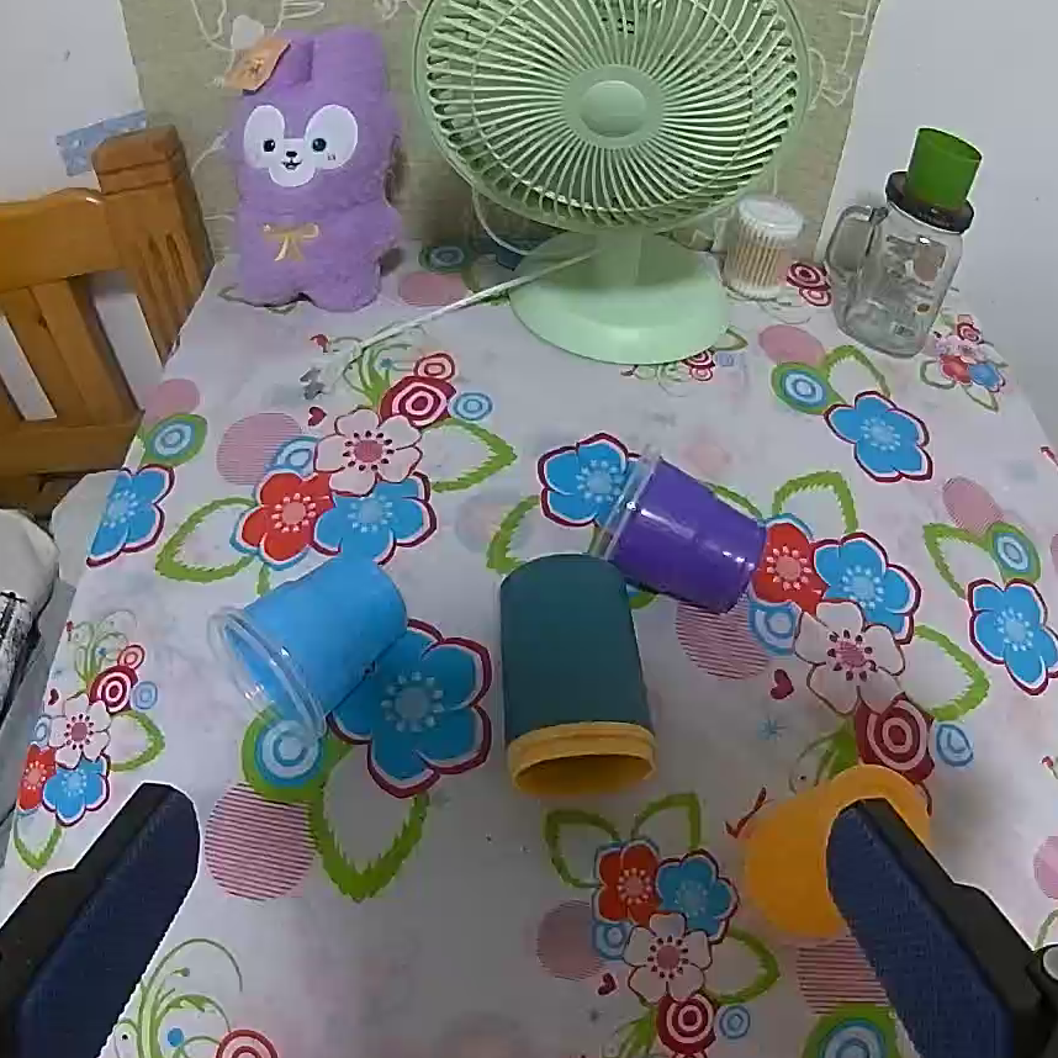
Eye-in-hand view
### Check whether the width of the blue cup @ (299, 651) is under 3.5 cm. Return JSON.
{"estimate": false}

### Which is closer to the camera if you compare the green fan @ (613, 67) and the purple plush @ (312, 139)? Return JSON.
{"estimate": "green fan"}

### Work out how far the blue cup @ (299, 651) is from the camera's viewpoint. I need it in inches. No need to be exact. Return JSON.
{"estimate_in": 13}

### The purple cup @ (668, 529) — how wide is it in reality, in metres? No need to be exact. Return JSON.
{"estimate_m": 0.08}

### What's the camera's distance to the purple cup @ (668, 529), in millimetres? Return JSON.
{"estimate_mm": 375}

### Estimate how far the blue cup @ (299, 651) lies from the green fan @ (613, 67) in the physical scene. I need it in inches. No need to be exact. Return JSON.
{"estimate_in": 13}

